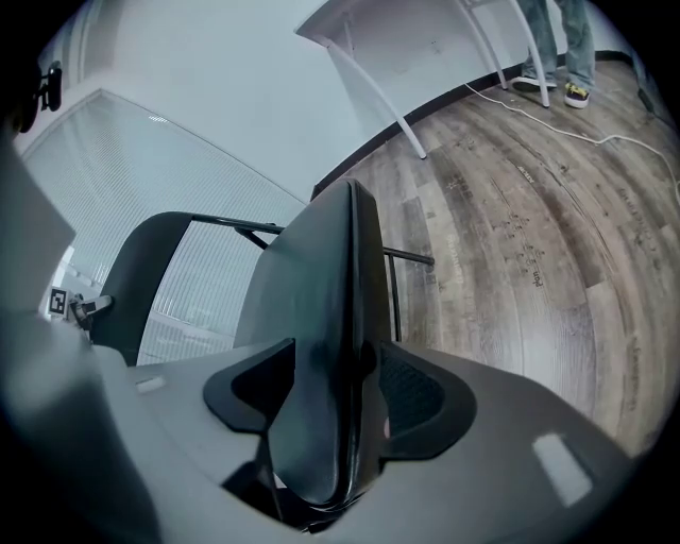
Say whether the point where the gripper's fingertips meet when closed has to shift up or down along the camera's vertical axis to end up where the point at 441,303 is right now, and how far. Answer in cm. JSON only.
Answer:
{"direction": "down", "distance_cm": 4.9}

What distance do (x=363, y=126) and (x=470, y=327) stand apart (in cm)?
123.1

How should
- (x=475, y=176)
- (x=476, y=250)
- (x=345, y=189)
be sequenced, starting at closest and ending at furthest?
(x=345, y=189)
(x=476, y=250)
(x=475, y=176)

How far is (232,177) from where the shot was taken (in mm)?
817

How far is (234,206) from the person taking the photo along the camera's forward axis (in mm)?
806

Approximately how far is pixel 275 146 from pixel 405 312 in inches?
54.99

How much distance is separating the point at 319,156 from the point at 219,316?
1.264 m

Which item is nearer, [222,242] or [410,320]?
[410,320]

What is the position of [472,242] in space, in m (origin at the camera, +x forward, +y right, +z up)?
(0.379, 0.377, 0.068)

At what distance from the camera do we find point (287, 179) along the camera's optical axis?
1.140m

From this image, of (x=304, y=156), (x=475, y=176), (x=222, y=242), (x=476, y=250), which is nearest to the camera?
(x=476, y=250)

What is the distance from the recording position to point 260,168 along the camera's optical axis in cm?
97.7

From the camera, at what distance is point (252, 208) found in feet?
2.934

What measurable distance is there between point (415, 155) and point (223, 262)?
44.54 inches

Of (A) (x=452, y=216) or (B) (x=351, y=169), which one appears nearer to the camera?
(A) (x=452, y=216)

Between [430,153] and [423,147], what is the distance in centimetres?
9.3

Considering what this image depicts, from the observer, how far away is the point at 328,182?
1.321 meters

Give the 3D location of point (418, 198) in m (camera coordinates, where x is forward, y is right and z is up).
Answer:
(0.582, 0.314, 0.279)

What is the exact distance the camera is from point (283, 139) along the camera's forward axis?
3.171 ft

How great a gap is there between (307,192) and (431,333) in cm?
132.0

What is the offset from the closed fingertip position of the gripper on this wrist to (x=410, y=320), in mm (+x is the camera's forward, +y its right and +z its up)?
(333, 216, -108)

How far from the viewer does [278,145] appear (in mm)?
1004

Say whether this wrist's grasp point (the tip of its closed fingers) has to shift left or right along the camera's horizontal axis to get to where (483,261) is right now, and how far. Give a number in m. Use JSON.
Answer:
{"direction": "right", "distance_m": 0.389}

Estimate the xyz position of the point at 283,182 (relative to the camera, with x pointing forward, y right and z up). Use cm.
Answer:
(110.6, -44.4, 65.1)

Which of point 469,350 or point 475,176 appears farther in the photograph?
point 475,176

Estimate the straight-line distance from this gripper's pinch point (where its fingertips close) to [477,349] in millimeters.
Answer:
402

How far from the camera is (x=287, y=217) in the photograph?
108.5 centimetres
